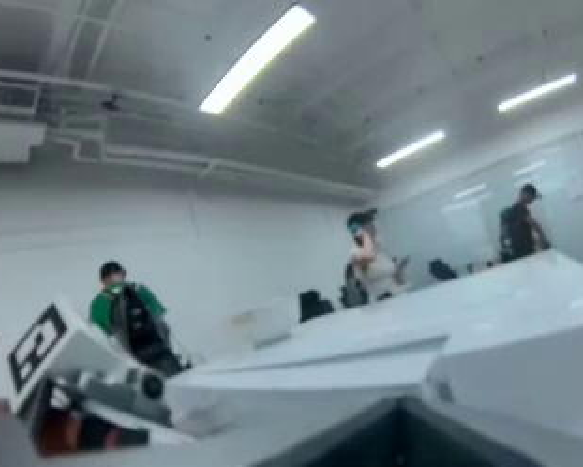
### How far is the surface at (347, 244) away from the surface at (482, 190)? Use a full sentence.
Between the surface at (347, 244) and the surface at (482, 190), the distance is 274 cm.

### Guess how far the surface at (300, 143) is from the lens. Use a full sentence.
From where the picture was taken, the surface at (300, 143) is about 502 cm away.

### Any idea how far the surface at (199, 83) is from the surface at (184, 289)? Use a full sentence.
The surface at (199, 83) and the surface at (184, 289) sit about 230 cm from each other.

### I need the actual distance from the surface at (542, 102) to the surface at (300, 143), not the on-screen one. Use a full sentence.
The Euclidean distance from the surface at (542, 102) to the surface at (300, 143) measures 444 cm.

